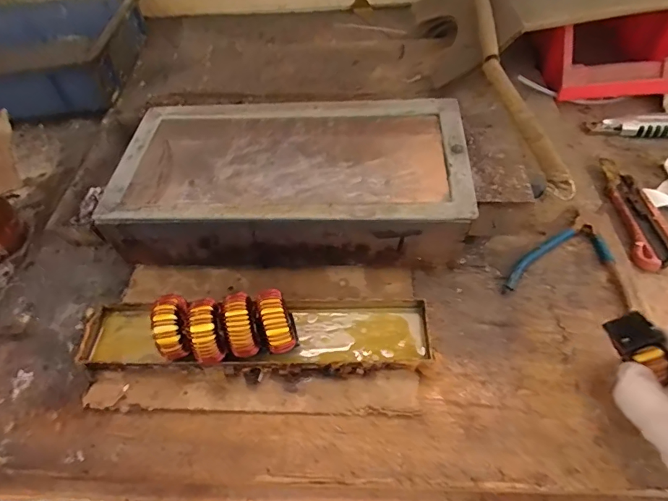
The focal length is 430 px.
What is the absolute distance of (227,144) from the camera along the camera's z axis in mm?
434

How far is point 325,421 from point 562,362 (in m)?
0.205

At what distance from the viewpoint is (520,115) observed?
48.4 cm

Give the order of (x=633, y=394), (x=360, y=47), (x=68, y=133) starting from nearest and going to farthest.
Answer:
(x=633, y=394), (x=68, y=133), (x=360, y=47)

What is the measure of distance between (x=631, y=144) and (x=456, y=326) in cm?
38.4

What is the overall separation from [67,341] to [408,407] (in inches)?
12.75

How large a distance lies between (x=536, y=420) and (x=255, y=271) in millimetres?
282

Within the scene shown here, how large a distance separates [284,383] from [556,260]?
0.932 ft

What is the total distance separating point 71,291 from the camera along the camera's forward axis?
0.447 metres

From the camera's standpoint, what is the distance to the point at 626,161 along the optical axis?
1.773 feet

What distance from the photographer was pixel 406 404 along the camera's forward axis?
34.4 cm

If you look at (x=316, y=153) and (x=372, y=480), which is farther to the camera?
(x=316, y=153)

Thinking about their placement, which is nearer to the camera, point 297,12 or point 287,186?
point 287,186

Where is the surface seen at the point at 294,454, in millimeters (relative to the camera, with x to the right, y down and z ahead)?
(-30, 158, 334)

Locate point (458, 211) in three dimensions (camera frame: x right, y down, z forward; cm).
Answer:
(10.3, -3.2, 35.6)

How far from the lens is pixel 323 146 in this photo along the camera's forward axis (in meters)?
0.424

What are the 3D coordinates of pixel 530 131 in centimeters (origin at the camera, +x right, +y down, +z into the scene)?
(21.6, -13.1, 47.4)

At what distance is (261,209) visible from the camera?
374 millimetres

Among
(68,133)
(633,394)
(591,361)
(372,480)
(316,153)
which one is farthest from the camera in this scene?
(68,133)

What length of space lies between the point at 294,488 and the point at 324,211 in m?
0.217

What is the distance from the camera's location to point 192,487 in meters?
0.336

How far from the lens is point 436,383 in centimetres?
35.8

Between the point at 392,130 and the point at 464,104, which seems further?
the point at 464,104
